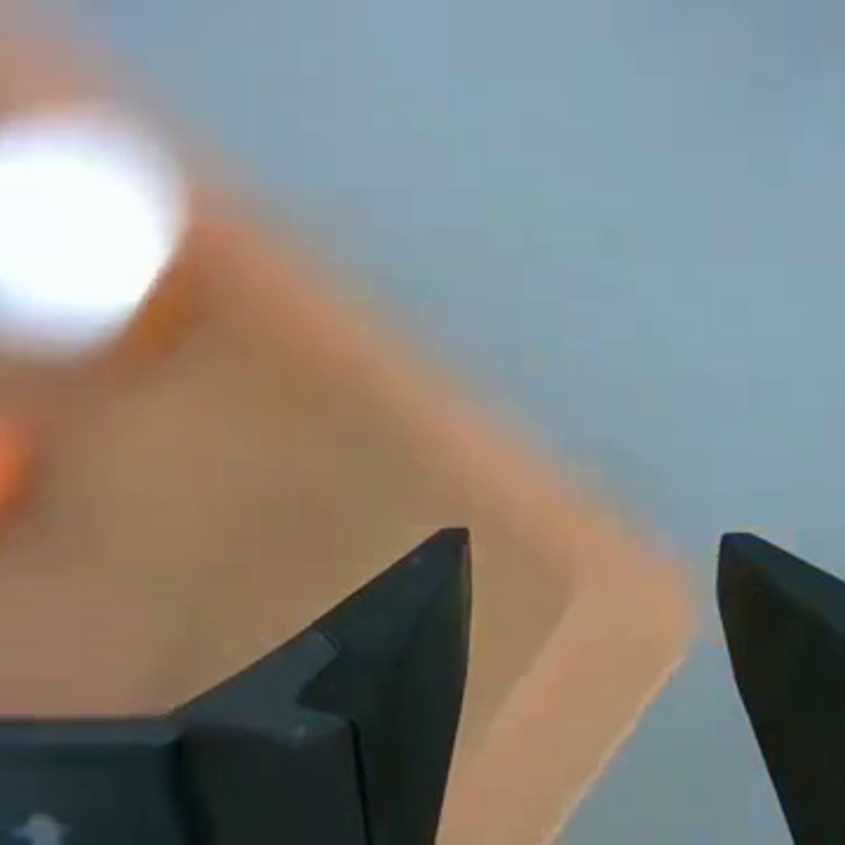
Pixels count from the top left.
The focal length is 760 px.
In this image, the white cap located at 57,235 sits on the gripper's left.
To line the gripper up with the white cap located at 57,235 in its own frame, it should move 4.7 inches to the left and 1.5 inches up.
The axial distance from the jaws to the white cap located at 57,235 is 3.2 inches.
